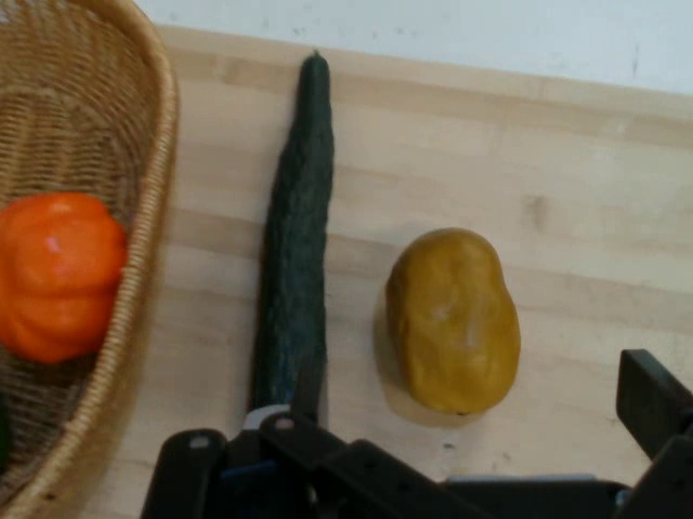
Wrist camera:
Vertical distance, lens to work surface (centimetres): 32.9
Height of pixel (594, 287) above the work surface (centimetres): 0.0
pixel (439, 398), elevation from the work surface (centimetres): 3.6
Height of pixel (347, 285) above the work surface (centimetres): 0.0
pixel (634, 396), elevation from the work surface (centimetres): 16.6
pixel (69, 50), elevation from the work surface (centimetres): 2.4
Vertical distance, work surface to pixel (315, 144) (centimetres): 2.8
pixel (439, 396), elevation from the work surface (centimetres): 3.7
